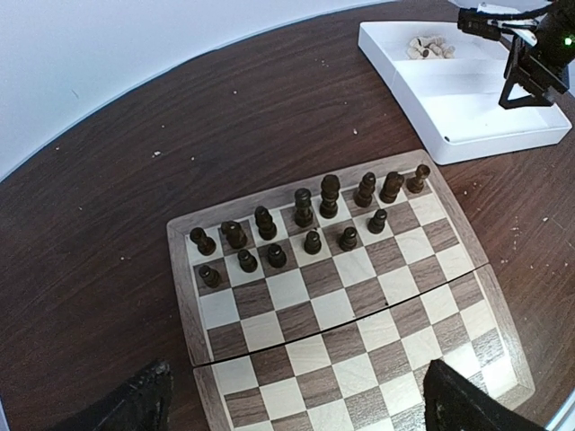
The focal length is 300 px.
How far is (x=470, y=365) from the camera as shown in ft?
0.703

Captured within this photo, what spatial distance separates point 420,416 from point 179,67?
1.856 ft

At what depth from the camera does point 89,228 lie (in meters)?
0.314

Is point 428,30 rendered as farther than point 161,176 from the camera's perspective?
Yes

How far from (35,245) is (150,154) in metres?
0.211

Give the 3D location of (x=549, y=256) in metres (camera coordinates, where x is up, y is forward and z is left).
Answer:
(-0.038, 0.274, -0.305)

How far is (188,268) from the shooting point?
263 mm

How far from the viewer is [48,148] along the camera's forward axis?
0.382 meters

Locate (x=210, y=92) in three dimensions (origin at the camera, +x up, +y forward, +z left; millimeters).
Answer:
(190, 398, 123)

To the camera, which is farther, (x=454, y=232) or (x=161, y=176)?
(x=161, y=176)

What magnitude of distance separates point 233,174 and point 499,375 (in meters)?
0.343

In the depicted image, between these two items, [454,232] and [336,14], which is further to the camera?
[336,14]

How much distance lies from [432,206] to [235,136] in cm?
24.2

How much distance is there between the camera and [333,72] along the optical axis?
15.99 inches

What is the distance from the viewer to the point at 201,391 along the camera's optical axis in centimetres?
21.6

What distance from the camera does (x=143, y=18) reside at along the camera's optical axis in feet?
1.168

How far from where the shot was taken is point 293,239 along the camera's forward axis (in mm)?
272
